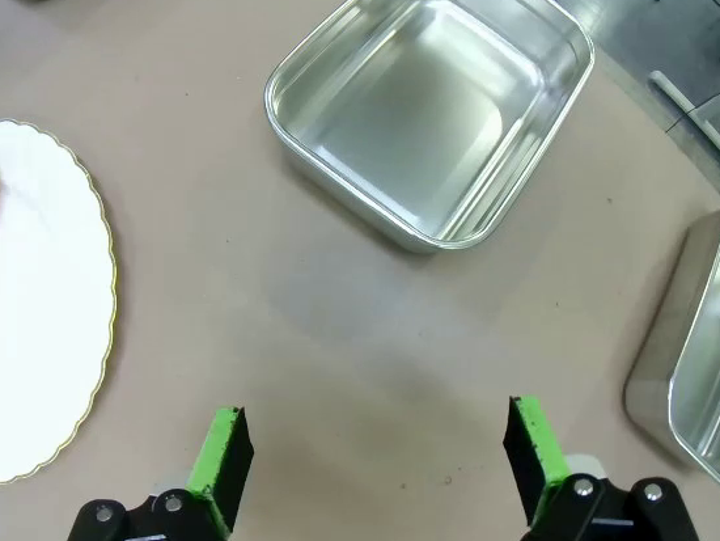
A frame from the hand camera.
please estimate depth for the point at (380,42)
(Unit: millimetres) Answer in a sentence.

The depth at the point at (380,42) is 279 mm.

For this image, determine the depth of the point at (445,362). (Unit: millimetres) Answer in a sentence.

Measured from the camera, the point at (445,362) is 260 mm away.

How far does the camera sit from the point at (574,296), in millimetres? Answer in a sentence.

In this image, the depth of the point at (574,296) is roughly 277 mm.

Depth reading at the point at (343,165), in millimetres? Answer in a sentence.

The camera is separated from the point at (343,165) by 270 mm.

